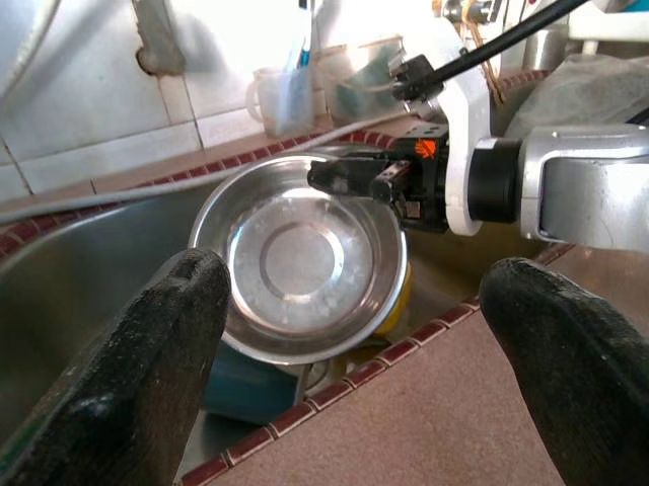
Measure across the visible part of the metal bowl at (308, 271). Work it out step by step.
Real size ~ 13.9 cm
Opposite edges: (268, 161), (338, 353)
Apparent size = sqrt((338 - 268)**2 + (353 - 161)**2) = 204 px
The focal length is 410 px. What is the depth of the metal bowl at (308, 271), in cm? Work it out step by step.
Depth = focal length * real size / apparent size = 410 * 13.9 / 204 = 27.9 cm
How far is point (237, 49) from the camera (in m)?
0.49
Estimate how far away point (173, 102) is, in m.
0.47
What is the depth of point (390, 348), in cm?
19.8
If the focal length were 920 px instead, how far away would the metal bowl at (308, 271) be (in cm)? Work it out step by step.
Depth = focal length * real size / apparent size = 920 * 13.9 / 204 = 62.7 cm
